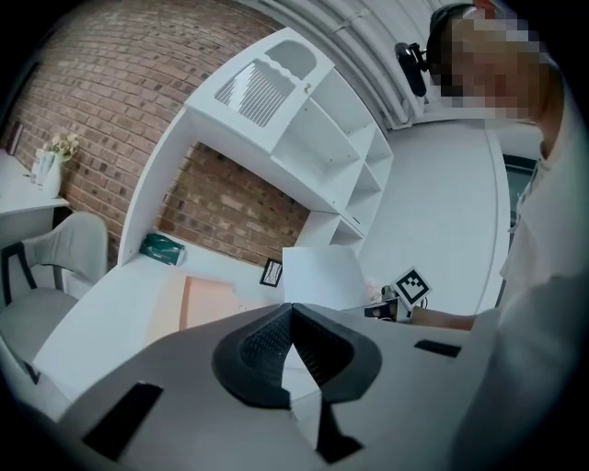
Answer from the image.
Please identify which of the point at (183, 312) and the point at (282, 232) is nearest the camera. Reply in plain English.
The point at (183, 312), it seems.
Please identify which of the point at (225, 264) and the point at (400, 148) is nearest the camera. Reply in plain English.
The point at (225, 264), it seems.
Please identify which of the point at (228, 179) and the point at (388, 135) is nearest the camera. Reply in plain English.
The point at (228, 179), it seems.
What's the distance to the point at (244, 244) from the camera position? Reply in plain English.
About 0.750 m.
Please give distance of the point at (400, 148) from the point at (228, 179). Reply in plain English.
Around 1.630 m.
